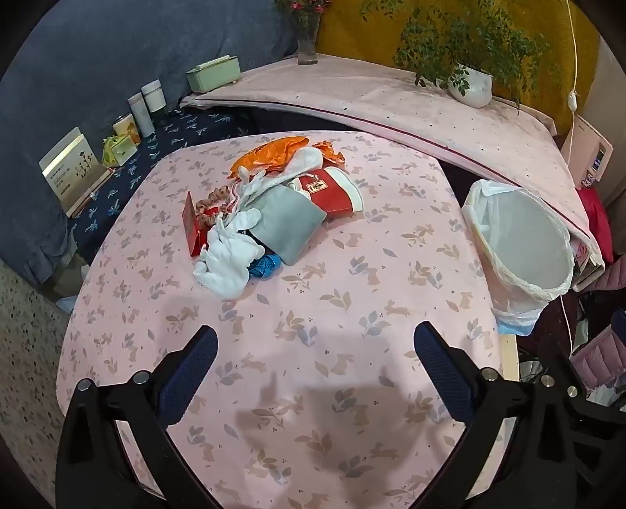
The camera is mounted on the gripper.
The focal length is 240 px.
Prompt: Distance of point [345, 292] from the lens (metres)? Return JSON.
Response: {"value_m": 0.267}

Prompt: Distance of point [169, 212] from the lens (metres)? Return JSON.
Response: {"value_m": 0.378}

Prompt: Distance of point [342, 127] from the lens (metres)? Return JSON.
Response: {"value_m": 0.496}

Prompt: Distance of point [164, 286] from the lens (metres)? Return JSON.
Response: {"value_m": 0.287}

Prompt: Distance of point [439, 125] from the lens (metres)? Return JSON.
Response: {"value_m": 0.431}

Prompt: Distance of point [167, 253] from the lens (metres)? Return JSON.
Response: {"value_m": 0.320}

